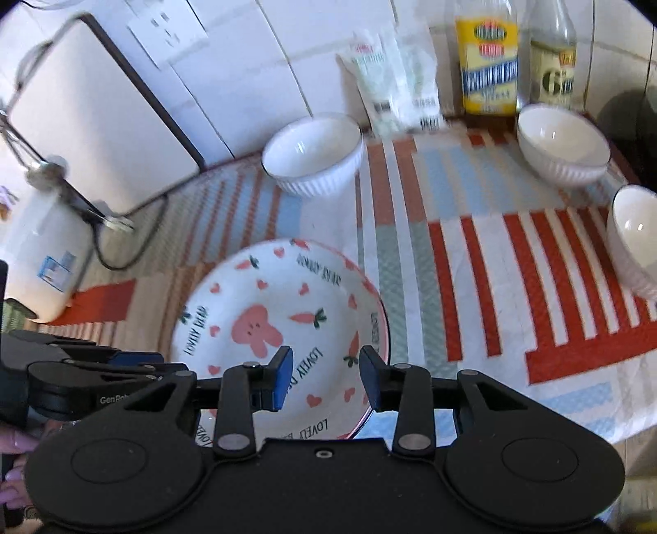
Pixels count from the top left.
distant one of the ribbed white bowl at (x=313, y=154), the spot at (x=535, y=273) = The ribbed white bowl at (x=313, y=154)
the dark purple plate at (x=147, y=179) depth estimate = Not in this picture
the spot at (x=84, y=225) depth = 19.9 inches
